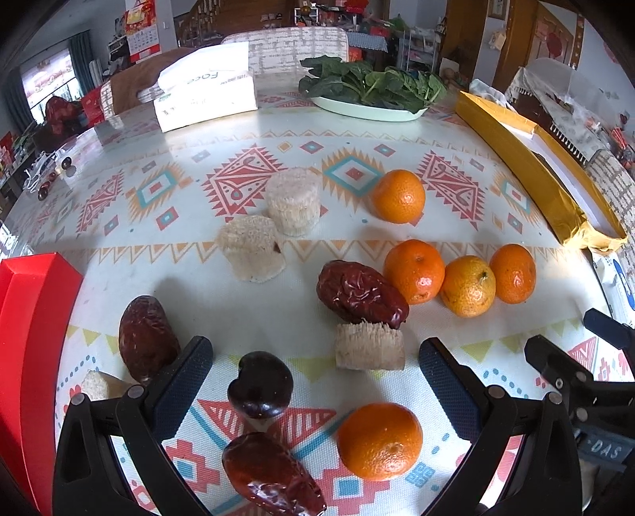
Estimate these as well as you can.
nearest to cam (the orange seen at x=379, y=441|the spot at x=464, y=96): The orange seen at x=379, y=441.
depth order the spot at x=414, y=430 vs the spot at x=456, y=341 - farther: The spot at x=456, y=341.
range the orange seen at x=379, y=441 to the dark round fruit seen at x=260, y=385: 49 mm.
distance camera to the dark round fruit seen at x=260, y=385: 84 mm.
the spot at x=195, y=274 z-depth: 137 mm.
